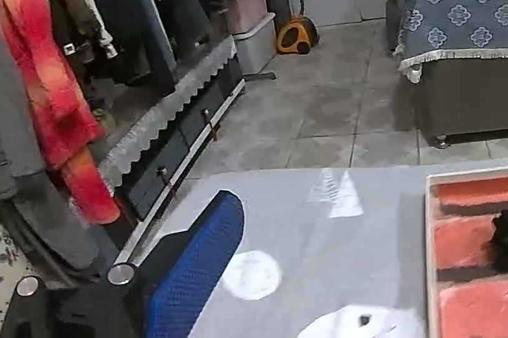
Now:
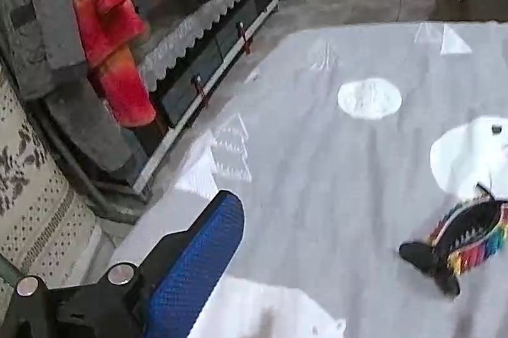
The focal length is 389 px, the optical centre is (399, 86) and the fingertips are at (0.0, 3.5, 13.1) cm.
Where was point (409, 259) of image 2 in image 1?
out of view
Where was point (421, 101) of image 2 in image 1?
[297, 281]
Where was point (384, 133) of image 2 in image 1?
[258, 317]
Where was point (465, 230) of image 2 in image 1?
out of view
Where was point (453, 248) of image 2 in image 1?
out of view
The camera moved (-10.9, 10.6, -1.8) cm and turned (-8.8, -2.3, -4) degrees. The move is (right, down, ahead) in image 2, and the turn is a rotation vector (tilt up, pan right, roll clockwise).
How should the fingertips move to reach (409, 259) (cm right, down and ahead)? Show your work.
In image 1: out of view, so can't triangulate
Estimated depth ≈ 21.9 cm
Right of the camera ≈ 0.6 cm
Down from the camera ≈ 10.5 cm
Offset = (right, down, depth) - fingertips = (0.6, 10.5, 21.9) - (0.0, 3.5, 13.1) = (0.6, 7.0, 8.8) cm
Is that point where the fingertips would close? no
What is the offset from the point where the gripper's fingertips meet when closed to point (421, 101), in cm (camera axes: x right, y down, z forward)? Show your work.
In image 1: (297, 281)
Lens distortion: too large to triangulate
Estimated depth ≈ 35.3 cm
Right of the camera = (x - centre x) × depth / focal length = (421 - 399) × 35.3 / 389 = 2.0 cm
Down from the camera = (y - centre y) × depth / focal length = (101 - 86) × 35.3 / 389 = 1.4 cm
Offset = (right, down, depth) - fingertips = (2.0, 1.4, 35.3) - (0.0, 3.5, 13.1) = (2.0, -2.1, 22.2) cm
Is that point where the fingertips would close? no
